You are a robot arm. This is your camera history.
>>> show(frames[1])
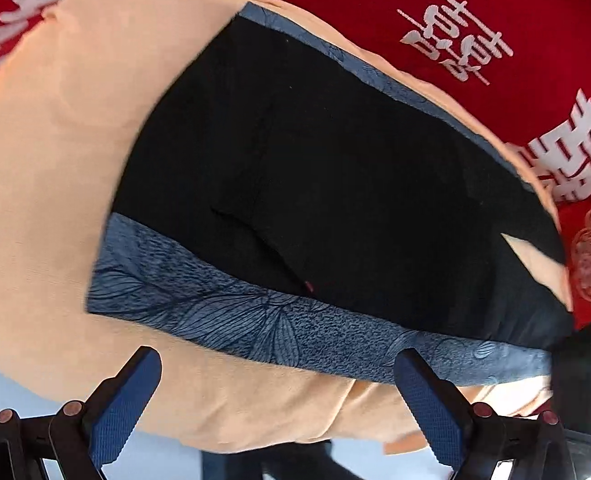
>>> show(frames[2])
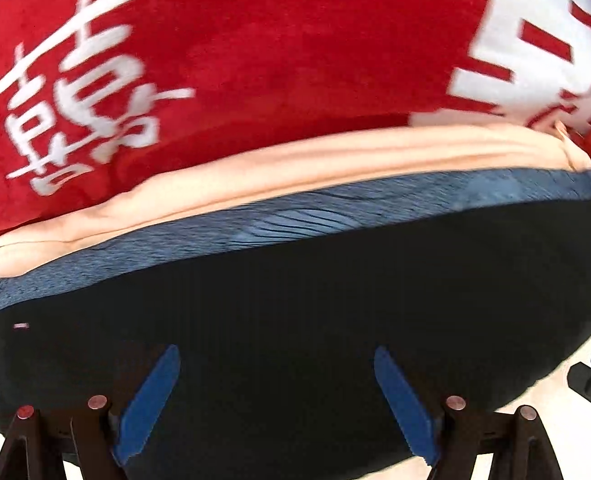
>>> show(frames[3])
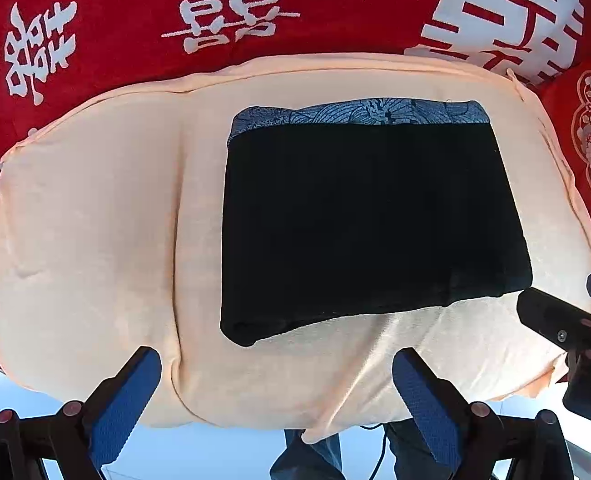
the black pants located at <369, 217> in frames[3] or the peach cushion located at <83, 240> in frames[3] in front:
the black pants
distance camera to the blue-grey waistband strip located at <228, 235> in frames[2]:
17.4 cm
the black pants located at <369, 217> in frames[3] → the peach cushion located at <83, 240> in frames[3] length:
34.1 cm
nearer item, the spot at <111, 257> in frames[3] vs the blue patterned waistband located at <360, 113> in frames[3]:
the blue patterned waistband located at <360, 113> in frames[3]
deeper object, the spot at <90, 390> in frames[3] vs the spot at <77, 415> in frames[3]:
the spot at <90, 390> in frames[3]
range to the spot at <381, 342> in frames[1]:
20.8 cm
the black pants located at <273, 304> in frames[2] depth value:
16.7 cm
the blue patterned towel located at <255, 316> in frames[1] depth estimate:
17.1 cm
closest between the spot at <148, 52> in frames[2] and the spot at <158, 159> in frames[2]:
the spot at <148, 52> in frames[2]
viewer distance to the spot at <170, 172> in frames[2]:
21.0 cm
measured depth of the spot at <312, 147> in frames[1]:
21.8 cm
